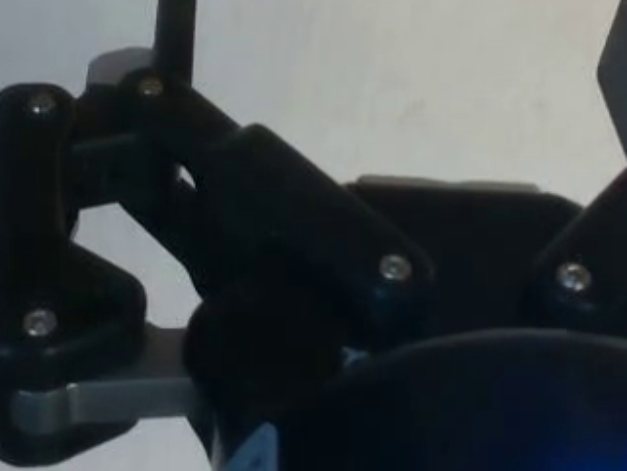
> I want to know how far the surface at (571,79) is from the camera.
471 millimeters
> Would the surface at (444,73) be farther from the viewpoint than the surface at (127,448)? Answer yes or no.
no
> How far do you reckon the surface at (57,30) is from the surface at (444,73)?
152 millimeters
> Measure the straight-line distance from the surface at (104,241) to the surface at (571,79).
207 millimeters
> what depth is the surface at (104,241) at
517 millimeters
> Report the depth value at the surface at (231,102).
473 millimeters
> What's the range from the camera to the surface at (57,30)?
451 millimeters
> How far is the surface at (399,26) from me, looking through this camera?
455 millimeters
